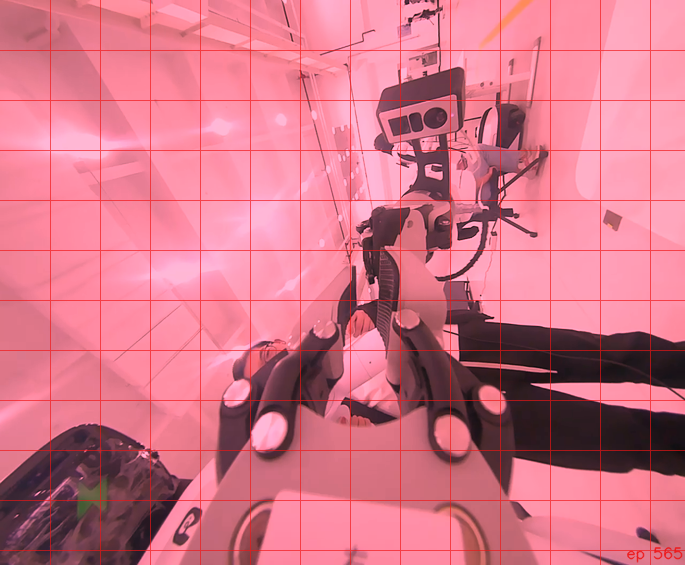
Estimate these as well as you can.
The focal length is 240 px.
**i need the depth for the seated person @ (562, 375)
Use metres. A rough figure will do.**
approx. 0.7 metres

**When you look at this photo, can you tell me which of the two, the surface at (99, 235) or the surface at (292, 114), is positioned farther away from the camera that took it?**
the surface at (292, 114)

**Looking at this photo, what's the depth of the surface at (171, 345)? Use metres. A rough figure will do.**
approx. 4.4 metres

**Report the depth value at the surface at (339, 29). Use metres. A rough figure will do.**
approx. 5.8 metres

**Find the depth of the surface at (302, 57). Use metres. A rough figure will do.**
approx. 5.7 metres

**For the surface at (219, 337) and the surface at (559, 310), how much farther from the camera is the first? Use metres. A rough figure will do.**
approx. 3.2 metres

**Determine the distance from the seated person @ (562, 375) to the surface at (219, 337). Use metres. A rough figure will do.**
approx. 5.8 metres

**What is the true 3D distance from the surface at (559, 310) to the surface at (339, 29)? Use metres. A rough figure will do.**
approx. 7.6 metres

